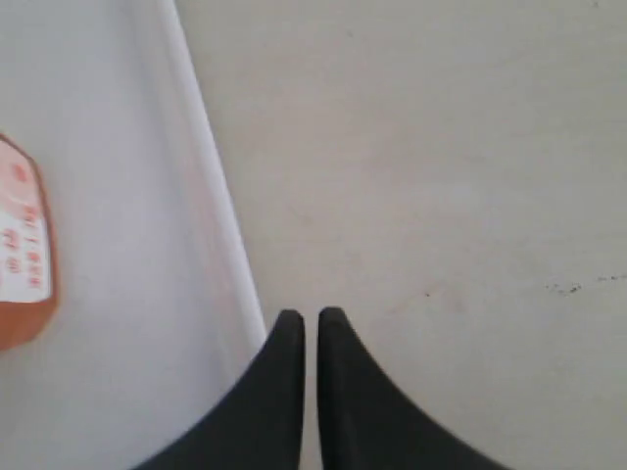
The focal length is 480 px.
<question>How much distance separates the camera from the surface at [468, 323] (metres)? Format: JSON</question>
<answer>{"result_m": 0.179}</answer>
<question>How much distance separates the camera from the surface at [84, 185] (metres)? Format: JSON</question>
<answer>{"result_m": 0.210}</answer>
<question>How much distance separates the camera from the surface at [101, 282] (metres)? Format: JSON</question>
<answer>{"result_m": 0.200}</answer>
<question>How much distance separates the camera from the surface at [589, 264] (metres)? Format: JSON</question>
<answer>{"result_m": 0.180}</answer>
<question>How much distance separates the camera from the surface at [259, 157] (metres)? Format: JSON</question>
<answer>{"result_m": 0.204}</answer>
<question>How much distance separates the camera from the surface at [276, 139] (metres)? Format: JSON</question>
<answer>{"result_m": 0.205}</answer>
